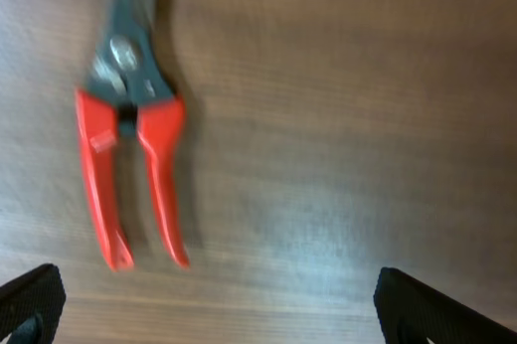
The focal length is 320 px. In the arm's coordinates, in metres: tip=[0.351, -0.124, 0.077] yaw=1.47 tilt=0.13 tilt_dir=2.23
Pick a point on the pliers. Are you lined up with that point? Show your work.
Pliers: at (130, 105)
Where the gripper would land: (205, 173)
Gap right in the image ~ -0.036 m
Gap up in the image ~ 0.040 m
Image right, in the arm's axes = (cos(yaw), sin(yaw)) = (cos(1.47), sin(1.47)) = (0.101, 0.995)
Image up, in the arm's axes = (-sin(yaw), cos(yaw)) = (-0.995, 0.101)
Move = gap right * image right + gap up * image up = -0.036 * (0.101, 0.995) + 0.040 * (-0.995, 0.101) = (-0.043, -0.032) m
Goal = tip + move = (0.351, -0.124) + (-0.043, -0.032) = (0.308, -0.156) m
Distance to move = sqrt((-0.043)**2 + (-0.032)**2) = 0.054 m
Lined up (within 0.02 m)? 0.054 >= 0.02, so no
